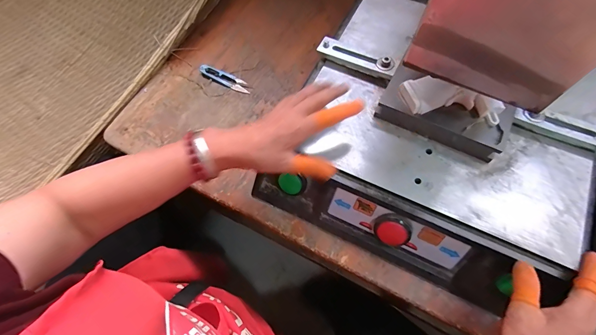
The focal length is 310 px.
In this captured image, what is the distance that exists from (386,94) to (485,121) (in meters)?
0.12

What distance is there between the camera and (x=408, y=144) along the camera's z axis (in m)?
0.40

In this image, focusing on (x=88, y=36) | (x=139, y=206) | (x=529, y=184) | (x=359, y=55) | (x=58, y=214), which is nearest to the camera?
(x=58, y=214)

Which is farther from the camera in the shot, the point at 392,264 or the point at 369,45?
the point at 369,45

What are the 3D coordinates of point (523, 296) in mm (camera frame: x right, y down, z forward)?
(228, 131, 321)

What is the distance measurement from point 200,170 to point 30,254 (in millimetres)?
177

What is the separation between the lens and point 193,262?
0.58 m

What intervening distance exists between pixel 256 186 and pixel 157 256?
229 mm

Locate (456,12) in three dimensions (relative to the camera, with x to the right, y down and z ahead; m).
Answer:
(0.128, -0.126, 0.260)

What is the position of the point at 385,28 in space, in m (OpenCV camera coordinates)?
(0.135, -0.217, 0.494)

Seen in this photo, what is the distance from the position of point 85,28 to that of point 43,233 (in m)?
0.78

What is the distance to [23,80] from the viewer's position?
0.80 metres

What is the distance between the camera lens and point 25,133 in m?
0.73

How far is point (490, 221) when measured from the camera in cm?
35.8

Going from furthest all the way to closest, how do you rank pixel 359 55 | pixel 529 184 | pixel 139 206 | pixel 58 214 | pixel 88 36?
pixel 88 36 → pixel 359 55 → pixel 529 184 → pixel 139 206 → pixel 58 214

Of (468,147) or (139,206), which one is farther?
(468,147)

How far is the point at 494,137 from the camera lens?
377 millimetres

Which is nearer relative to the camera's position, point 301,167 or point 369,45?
point 301,167

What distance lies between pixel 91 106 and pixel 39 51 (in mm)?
277

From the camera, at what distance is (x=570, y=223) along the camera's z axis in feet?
1.18

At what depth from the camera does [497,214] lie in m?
0.36

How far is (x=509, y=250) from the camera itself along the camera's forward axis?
0.35m

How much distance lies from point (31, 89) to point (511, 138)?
105.8 centimetres
